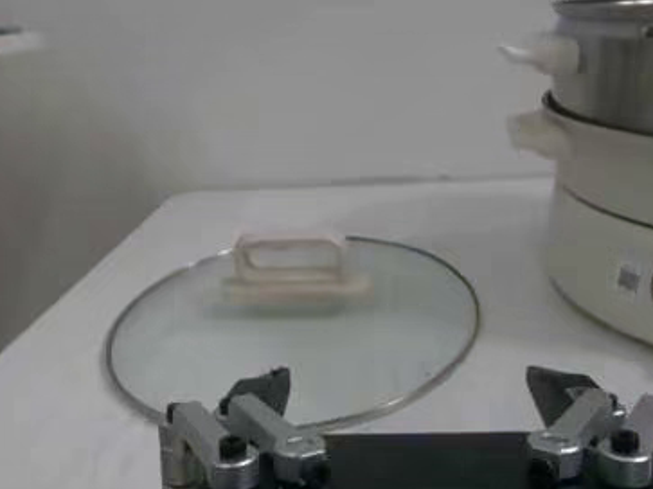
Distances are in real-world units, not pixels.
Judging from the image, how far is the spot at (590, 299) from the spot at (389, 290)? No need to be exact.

6 in

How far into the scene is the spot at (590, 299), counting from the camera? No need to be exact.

16 in

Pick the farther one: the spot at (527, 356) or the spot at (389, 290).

the spot at (389, 290)

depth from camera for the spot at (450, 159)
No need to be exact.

30 in

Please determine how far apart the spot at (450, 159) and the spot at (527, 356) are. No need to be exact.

16 in

